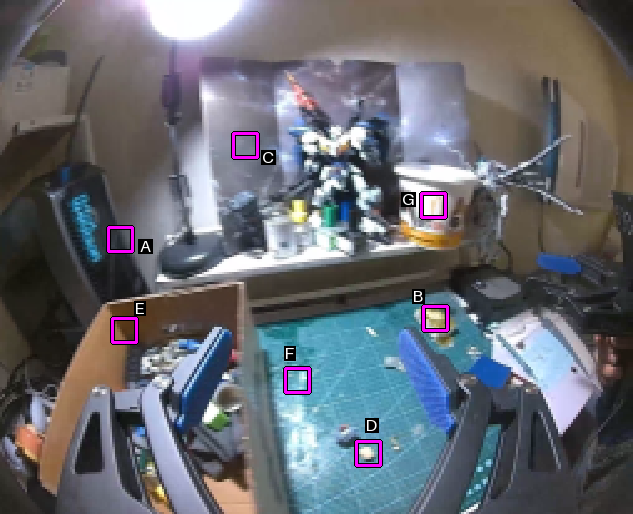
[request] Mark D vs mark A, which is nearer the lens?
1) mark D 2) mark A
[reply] 1)
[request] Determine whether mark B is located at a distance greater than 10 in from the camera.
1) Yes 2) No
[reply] 1)
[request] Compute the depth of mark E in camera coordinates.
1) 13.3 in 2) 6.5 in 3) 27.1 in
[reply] 1)
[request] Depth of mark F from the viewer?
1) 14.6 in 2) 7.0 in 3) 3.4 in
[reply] 1)
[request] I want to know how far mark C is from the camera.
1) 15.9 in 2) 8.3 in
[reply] 1)
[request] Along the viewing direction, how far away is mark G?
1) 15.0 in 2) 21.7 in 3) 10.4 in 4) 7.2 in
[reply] 1)
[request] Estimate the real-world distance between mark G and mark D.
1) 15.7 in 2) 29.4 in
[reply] 1)
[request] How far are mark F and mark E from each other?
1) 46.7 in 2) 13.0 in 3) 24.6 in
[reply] 2)
